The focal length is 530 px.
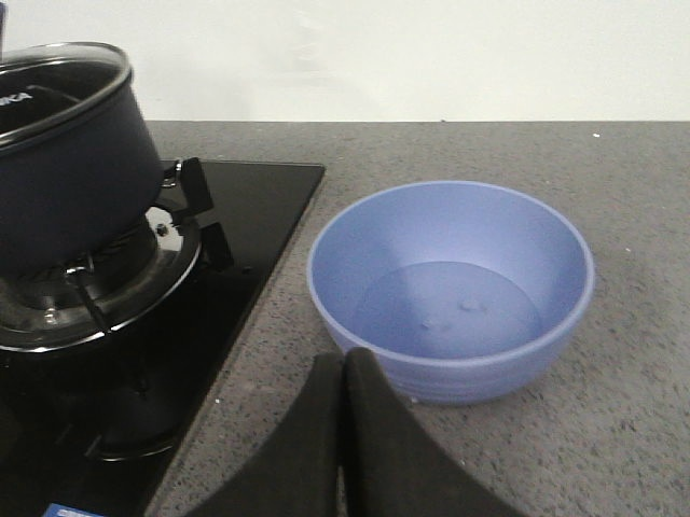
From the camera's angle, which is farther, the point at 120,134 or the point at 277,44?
the point at 277,44

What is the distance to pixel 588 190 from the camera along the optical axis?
43.2 cm

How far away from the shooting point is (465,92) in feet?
1.772

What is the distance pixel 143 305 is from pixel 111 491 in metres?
0.132

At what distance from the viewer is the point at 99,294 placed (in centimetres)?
36.5

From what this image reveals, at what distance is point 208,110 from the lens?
61.6 centimetres

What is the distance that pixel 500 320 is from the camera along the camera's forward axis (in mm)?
319

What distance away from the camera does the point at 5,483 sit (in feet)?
0.940

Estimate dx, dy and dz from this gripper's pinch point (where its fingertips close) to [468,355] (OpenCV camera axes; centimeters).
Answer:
(6.8, 3.1, 18.8)

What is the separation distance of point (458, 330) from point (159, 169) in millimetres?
238

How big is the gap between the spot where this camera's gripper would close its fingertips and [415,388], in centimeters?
13.7

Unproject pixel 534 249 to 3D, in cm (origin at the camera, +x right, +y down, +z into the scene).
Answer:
(11.1, 0.1, 31.7)

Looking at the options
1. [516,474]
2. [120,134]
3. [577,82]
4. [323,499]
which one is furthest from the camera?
[577,82]

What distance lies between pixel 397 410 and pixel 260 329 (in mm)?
279

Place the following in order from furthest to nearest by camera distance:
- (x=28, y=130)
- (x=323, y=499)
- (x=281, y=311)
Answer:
(x=281, y=311) → (x=28, y=130) → (x=323, y=499)

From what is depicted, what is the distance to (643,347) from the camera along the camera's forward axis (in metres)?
0.307

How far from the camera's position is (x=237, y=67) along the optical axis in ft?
1.881

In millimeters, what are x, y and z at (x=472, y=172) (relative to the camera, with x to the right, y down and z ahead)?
(111, -67, 473)

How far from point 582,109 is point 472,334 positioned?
0.322m

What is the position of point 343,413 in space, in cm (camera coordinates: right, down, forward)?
(-0.1, 2.9, 9.2)

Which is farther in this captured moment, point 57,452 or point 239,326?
point 239,326

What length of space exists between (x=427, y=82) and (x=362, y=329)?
0.317 meters

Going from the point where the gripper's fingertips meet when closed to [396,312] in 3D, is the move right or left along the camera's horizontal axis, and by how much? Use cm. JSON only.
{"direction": "right", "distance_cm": 2.9}

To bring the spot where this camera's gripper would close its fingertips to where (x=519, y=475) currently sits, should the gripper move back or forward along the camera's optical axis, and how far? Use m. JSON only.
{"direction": "forward", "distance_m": 0.141}

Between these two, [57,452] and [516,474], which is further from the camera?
[57,452]

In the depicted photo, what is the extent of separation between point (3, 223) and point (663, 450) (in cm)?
36.9

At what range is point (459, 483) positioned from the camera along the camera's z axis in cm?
6.7
